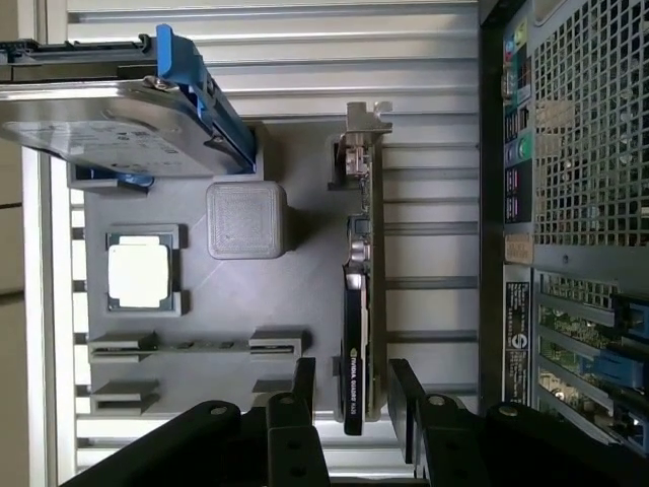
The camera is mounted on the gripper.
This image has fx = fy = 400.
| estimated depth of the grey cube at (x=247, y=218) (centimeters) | 15 |
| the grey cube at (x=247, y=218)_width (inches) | 1 |
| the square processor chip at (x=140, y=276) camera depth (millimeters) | 274 |
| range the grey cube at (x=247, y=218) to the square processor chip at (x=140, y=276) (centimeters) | 16 |
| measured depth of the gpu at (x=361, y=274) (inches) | 8 |
